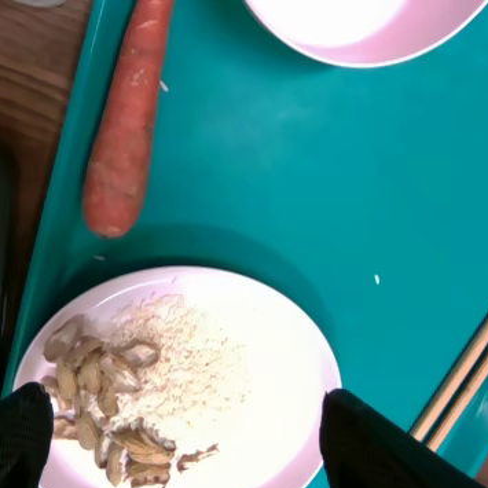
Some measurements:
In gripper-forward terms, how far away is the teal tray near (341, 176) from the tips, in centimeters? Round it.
roughly 16 centimeters
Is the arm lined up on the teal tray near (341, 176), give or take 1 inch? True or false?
false
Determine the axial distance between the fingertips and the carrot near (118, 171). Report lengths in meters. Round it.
roughly 0.13 meters
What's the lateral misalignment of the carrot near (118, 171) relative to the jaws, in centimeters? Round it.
left: 3 centimeters
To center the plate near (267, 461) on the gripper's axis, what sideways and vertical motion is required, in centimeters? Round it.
right: 5 centimeters, down: 17 centimeters
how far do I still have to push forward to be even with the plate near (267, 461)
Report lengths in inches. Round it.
roughly 5 inches
